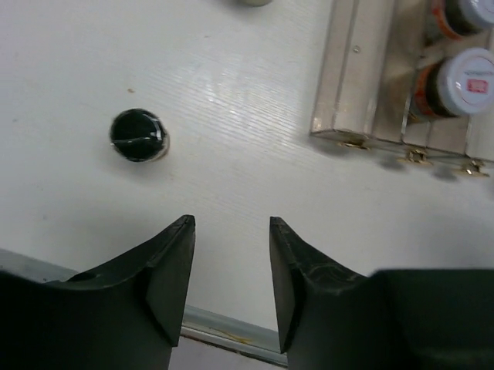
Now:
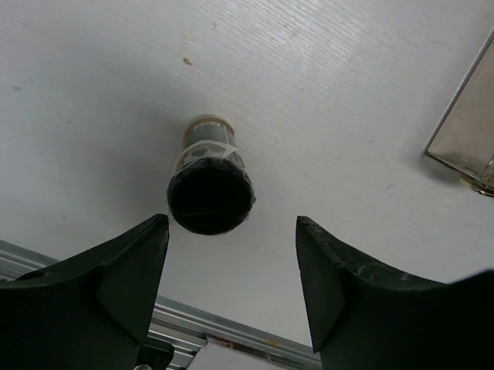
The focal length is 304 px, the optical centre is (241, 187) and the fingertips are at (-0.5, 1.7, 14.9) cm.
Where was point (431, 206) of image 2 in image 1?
[332, 175]
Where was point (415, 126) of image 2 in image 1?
[297, 115]
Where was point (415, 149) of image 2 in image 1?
[303, 132]
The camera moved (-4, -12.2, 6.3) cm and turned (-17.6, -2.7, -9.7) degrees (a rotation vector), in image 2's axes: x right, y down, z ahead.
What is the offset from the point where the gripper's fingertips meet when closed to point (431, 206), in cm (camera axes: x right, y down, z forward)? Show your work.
Match in image 1: (332, 175)
Lens distortion: small
Without the rotation = (332, 175) rotated by (17.6, 2.7, 9.7) degrees = (362, 95)
Disparity in y = 95 - 206 = -111 px
Pixels from centre = 95 - 187 = -92 px
Depth = (focal length × move down - pixels from centre × move ahead) / disparity = (304 × (-12.2) - (-92) × 6.3) / (-111) = (-3708.8 - (-579.6)) / (-111) = -3129.2 / (-111) = 28.2 cm
Right of the camera ≈ 17.9 cm
Down from the camera ≈ 1.8 cm
Offset = (right, down, depth) - fingertips = (17.9, 1.8, 28.2) - (-0.5, 1.7, 14.9) = (18.4, 0.1, 13.3) cm
Would closing now pinch that exact spot? no
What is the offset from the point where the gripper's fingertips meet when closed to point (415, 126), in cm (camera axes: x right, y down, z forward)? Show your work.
Match in image 1: (297, 115)
Lens distortion: small
Without the rotation = (297, 115) rotated by (17.6, 2.7, 9.7) degrees = (342, 18)
Disparity in y = 18 - 126 = -108 px
Pixels from centre = 18 - 187 = -169 px
Depth = (focal length × move down - pixels from centre × move ahead) / disparity = (304 × (-12.2) - (-169) × 6.3) / (-108) = (-3708.8 - (-1064.7)) / (-108) = -2644.1 / (-108) = 24.5 cm
Right of the camera ≈ 14.2 cm
Down from the camera ≈ -5.0 cm
Offset = (right, down, depth) - fingertips = (14.2, -5.0, 24.5) - (-0.5, 1.7, 14.9) = (14.7, -6.7, 9.6) cm
Would closing now pinch that exact spot? no
